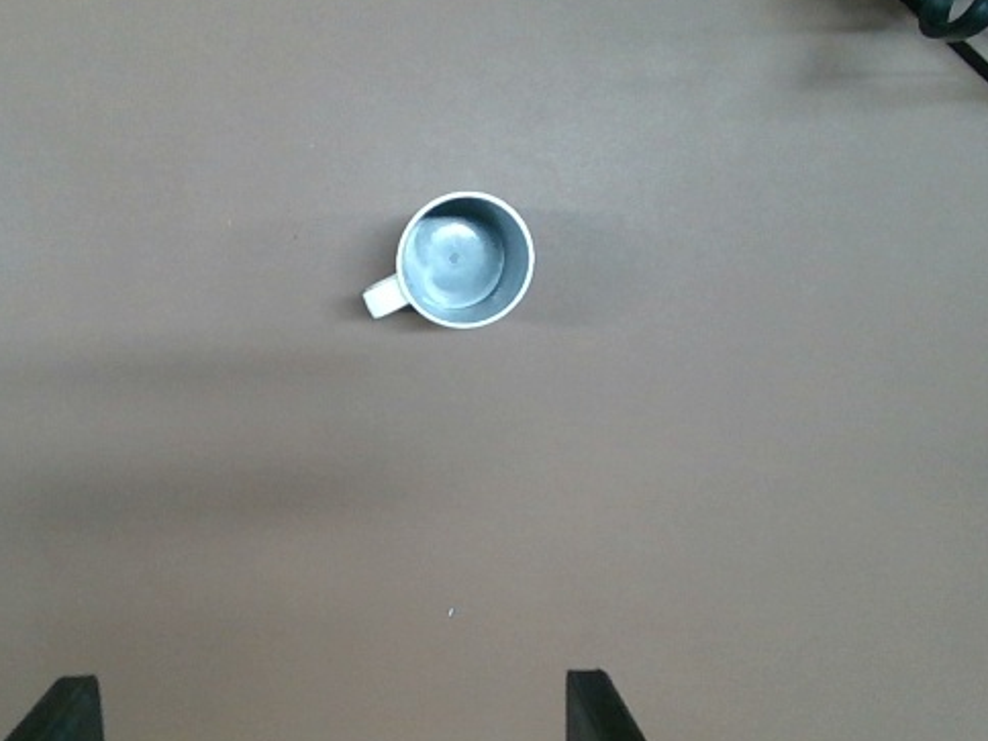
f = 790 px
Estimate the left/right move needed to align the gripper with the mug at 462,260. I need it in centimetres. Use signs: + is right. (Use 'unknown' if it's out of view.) 6.8
